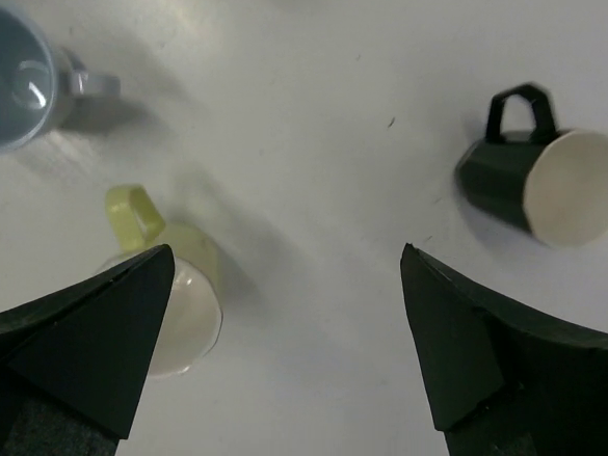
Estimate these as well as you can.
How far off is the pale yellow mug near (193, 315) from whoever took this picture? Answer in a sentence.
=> The depth at the pale yellow mug near (193, 315) is 10.1 inches.
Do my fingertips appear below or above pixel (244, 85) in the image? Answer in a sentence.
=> In the image, the fingertips are below pixel (244, 85).
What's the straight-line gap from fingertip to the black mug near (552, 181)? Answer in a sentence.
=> The black mug near (552, 181) lies roughly 8.6 inches from the fingertips.
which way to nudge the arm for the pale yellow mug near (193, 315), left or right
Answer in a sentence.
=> With respect to the fingers, the pale yellow mug near (193, 315) is located on the left.
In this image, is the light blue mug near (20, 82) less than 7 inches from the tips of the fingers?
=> no
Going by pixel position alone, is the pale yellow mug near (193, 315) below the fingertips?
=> Yes.
